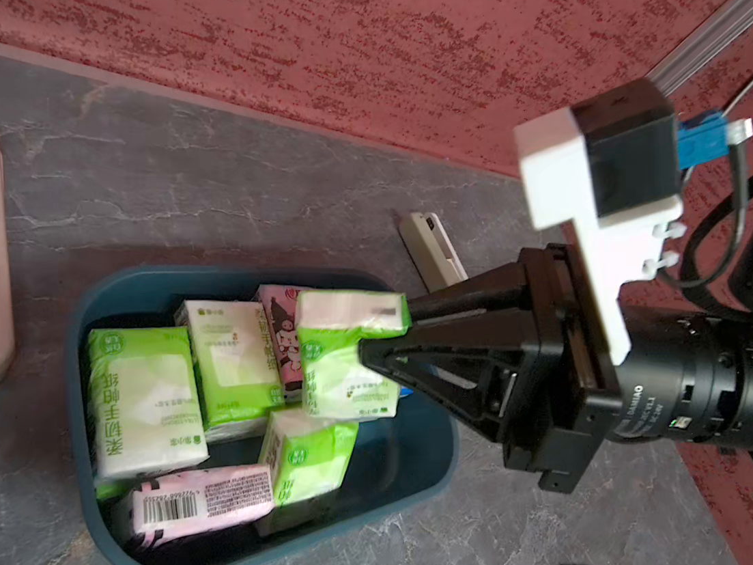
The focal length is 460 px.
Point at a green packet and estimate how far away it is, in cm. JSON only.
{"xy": [339, 318], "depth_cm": 21.8}
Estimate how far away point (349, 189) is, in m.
0.511
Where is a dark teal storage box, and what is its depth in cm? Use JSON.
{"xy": [403, 458], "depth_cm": 36.6}
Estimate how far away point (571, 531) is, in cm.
45.1
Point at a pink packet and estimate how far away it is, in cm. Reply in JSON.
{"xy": [185, 503], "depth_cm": 22.9}
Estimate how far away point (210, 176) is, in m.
0.413
